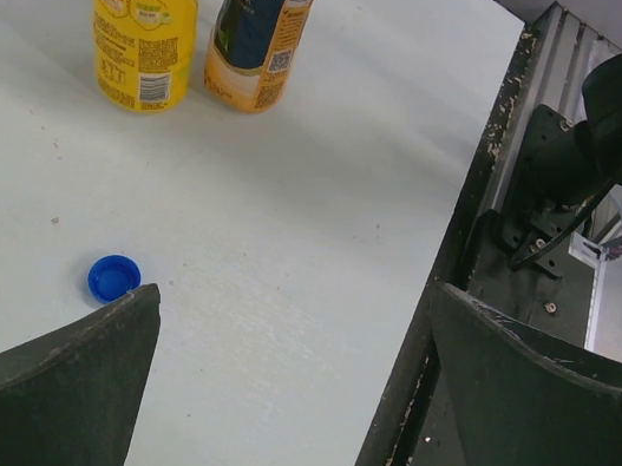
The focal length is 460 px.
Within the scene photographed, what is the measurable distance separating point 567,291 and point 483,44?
0.294m

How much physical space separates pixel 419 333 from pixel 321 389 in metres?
0.091

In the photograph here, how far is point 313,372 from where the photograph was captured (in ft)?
1.019

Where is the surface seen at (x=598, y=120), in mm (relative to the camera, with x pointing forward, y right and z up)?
(357, 221, 86)

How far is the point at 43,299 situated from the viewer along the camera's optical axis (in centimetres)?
27.2

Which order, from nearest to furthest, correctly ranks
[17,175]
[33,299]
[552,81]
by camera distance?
[33,299] → [17,175] → [552,81]

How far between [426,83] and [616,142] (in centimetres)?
18.5

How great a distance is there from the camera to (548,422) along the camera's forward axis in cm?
8.1

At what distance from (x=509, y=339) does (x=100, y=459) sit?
97mm

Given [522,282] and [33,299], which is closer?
[33,299]

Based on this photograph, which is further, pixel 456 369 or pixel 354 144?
pixel 354 144

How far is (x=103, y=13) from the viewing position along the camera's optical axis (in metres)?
0.273

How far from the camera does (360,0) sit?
0.486m

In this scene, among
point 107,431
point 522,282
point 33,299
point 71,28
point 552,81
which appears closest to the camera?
point 107,431

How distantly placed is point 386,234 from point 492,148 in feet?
0.602

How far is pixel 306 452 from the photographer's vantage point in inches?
11.34

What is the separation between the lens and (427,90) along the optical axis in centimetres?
46.6

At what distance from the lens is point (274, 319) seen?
1.038ft

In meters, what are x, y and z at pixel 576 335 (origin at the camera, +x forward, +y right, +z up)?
(0.395, 0.227, -0.088)

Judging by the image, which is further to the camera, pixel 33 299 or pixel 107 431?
pixel 33 299

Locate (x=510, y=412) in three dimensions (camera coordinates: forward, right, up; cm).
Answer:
(9.5, 4.1, -3.7)

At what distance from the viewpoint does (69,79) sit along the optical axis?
0.336m

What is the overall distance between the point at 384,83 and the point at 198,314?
0.286 meters
